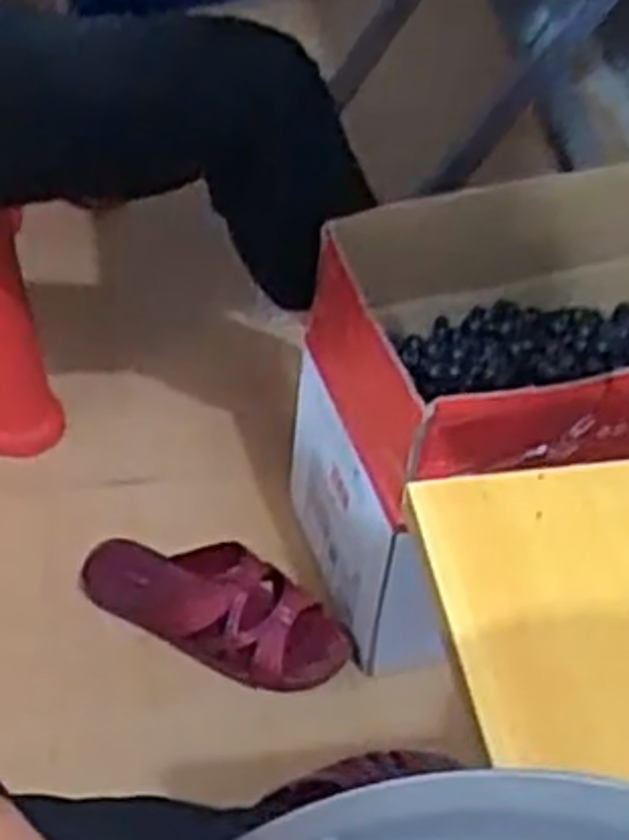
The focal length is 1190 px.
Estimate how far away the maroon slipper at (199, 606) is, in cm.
101.7
